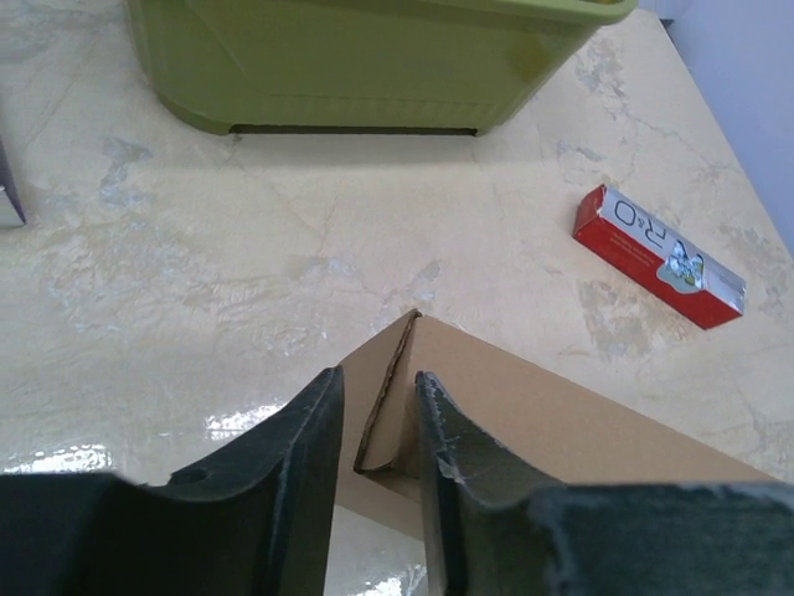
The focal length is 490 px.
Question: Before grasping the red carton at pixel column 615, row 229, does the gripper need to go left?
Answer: no

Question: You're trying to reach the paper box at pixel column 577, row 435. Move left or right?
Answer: right

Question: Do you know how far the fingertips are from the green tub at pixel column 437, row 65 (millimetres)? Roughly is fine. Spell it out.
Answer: two hundred eighty-four millimetres

